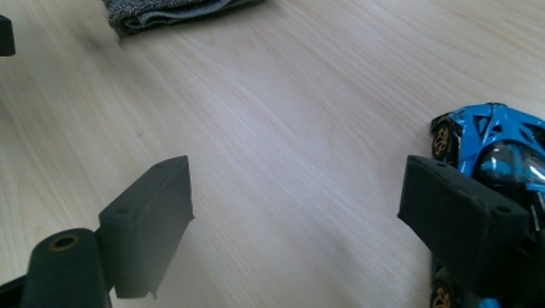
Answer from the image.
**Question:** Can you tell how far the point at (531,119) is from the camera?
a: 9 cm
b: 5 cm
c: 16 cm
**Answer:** c: 16 cm

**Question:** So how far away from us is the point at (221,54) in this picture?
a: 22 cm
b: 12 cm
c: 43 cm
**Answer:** a: 22 cm

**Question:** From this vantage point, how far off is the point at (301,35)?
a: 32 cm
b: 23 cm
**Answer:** b: 23 cm

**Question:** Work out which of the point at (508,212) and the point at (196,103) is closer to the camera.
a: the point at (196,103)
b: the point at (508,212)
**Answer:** b: the point at (508,212)

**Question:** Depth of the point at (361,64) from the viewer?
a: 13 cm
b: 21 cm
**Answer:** b: 21 cm

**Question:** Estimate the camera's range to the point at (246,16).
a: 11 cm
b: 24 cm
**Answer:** b: 24 cm

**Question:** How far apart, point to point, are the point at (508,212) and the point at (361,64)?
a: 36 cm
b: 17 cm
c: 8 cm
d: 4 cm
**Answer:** b: 17 cm

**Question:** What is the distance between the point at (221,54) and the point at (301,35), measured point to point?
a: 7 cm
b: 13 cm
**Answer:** a: 7 cm

